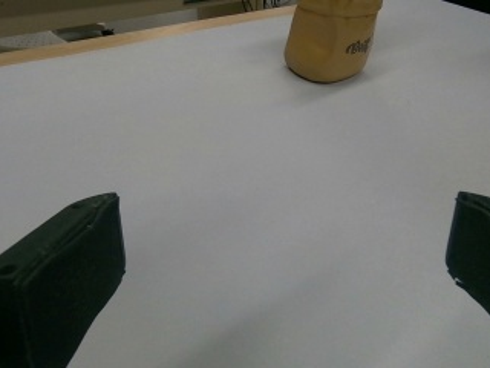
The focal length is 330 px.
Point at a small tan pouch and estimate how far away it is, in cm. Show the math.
Pixel: (334, 23)
Edges: (290, 26), (371, 46)
Size in pixels = √((371 − 290)² + (46 − 26)²) = 83 px
Physical size ≈ 7.7 cm
Distance = focal length × physical size / size in pixels = 330 × 7.7 / 83 = 30.6 cm
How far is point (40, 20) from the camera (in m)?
1.164
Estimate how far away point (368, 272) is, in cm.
16.6
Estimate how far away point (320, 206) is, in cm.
19.8
